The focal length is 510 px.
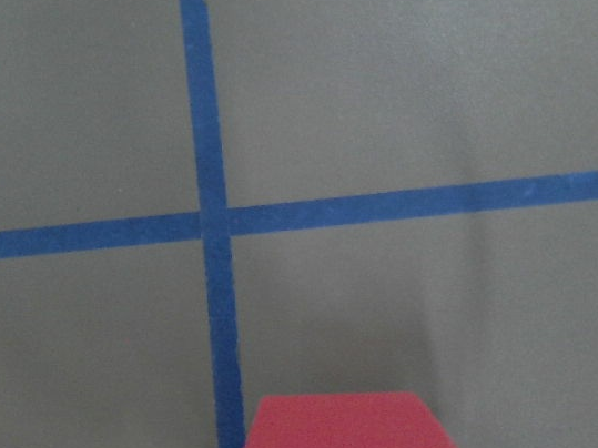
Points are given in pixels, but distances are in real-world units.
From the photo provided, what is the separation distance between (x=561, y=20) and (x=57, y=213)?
0.633 ft

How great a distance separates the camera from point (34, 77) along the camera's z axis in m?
0.195

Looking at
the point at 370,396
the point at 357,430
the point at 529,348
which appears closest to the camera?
the point at 357,430

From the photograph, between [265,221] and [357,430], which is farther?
[265,221]

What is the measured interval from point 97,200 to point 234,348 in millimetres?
74

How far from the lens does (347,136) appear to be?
0.602ft

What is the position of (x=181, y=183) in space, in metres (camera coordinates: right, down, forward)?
(-0.042, -0.015, 0.187)

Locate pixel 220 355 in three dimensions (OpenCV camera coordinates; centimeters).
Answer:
(-2.8, 4.6, 18.1)

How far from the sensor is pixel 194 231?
7.29 inches

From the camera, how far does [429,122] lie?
18.1 cm

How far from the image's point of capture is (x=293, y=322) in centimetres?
17.9

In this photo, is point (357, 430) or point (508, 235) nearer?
point (357, 430)

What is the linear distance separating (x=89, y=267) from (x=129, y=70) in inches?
2.90

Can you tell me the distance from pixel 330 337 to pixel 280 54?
0.103 m

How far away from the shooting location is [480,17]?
18.3cm

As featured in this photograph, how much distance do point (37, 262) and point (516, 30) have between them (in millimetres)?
191

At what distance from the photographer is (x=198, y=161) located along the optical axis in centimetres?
18.7

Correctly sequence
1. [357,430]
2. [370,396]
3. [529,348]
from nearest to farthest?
[357,430] → [370,396] → [529,348]

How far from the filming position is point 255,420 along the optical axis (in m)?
0.137

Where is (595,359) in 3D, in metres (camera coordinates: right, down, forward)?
(0.100, 0.046, 0.170)

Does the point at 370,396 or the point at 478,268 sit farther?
the point at 478,268

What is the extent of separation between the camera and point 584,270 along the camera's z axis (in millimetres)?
173

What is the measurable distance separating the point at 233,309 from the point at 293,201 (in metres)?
0.044
